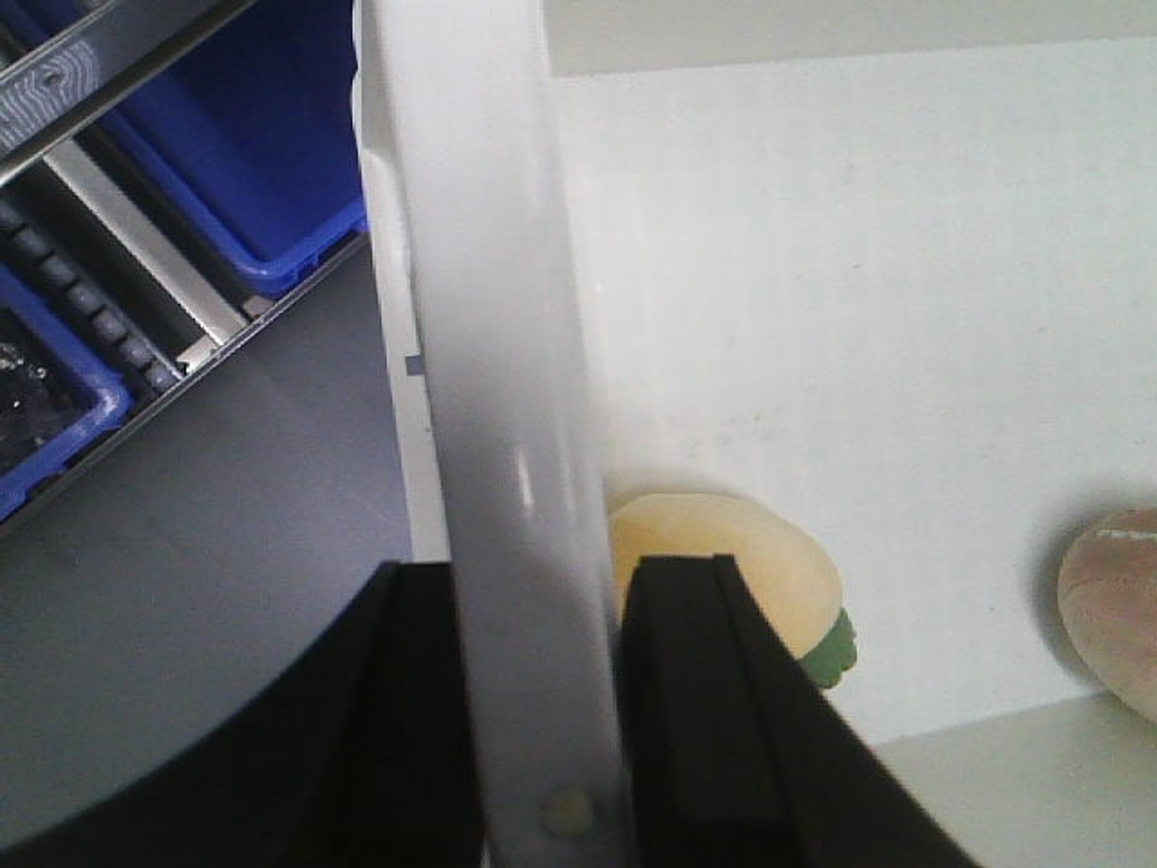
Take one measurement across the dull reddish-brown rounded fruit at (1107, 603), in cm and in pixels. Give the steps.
Actual size ≈ 6.3 cm
Edges: (1107, 518), (1107, 686)
Apparent size = 686 - 518 = 168 px
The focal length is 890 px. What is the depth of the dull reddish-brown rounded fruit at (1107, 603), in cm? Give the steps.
Distance = focal length × actual size / apparent size = 890 × 6.3 / 168 = 33.4 cm
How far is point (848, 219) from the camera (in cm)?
33.3
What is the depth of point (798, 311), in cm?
32.9
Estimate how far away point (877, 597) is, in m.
0.340
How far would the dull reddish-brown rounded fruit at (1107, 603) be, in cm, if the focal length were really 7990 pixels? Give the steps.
Distance = focal length × actual size / apparent size = 7990 × 6.3 / 168 = 299.6 cm
